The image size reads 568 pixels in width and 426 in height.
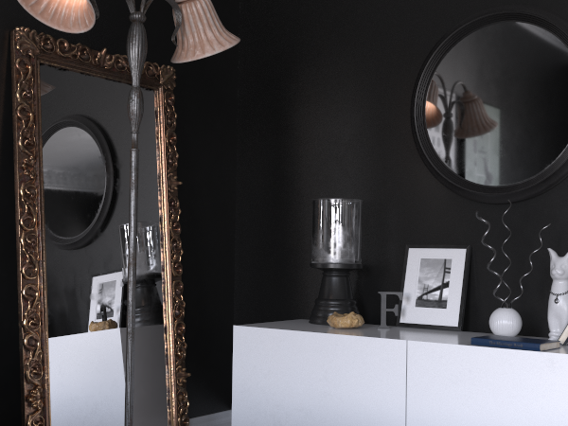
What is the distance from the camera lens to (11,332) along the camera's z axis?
3611 mm

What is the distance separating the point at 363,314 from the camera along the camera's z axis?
4336mm

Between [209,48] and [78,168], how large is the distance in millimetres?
846

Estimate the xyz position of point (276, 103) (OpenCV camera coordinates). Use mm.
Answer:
(-40, -613, 4726)

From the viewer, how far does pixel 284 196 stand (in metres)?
4.67

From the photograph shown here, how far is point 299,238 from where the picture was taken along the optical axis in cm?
459

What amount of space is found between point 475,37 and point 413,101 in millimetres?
423

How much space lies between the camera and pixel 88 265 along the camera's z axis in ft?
12.5

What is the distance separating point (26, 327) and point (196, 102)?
65.6 inches

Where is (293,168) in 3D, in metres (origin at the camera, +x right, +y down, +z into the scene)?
(0.05, -0.24, 4.64)

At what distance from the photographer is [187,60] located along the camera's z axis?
11.7 ft

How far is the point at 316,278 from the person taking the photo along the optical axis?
451 cm

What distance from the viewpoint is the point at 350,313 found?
12.8 feet

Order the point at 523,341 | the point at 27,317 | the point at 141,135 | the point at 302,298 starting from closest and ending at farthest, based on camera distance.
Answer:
the point at 523,341 < the point at 27,317 < the point at 141,135 < the point at 302,298

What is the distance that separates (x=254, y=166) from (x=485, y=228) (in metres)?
1.44

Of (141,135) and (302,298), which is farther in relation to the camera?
(302,298)

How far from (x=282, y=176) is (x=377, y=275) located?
2.65ft

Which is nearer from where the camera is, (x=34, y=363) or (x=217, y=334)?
(x=34, y=363)

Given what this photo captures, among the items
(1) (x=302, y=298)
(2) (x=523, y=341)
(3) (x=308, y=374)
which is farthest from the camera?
(1) (x=302, y=298)

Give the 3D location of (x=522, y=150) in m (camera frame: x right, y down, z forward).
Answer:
(1.09, -0.28, 3.85)

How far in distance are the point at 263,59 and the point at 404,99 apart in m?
0.96

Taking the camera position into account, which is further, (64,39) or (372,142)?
(372,142)

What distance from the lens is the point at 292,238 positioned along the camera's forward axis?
4.62m
